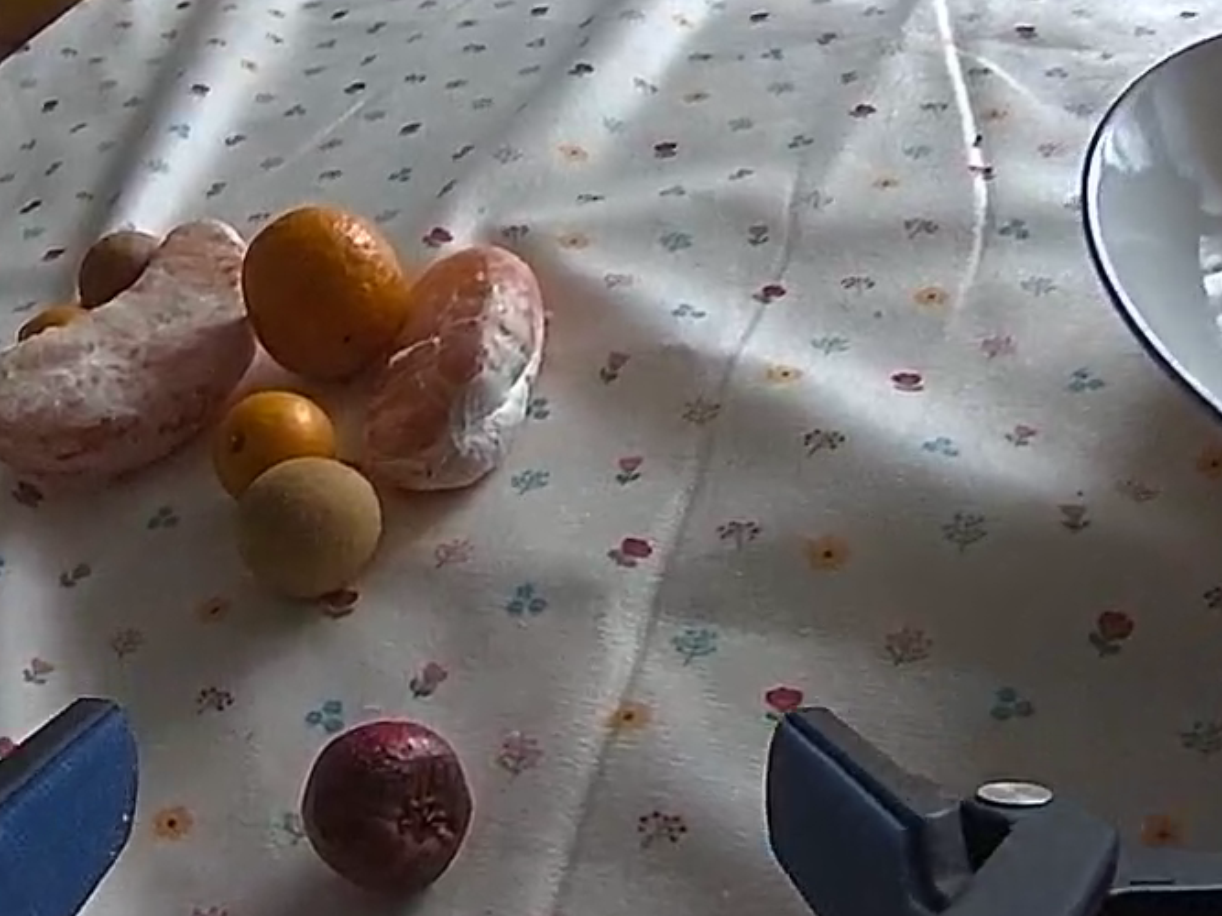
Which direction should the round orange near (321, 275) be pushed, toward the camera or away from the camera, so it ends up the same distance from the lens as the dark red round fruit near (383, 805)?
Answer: toward the camera
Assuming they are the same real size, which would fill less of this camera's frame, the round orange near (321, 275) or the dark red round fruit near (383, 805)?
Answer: the round orange
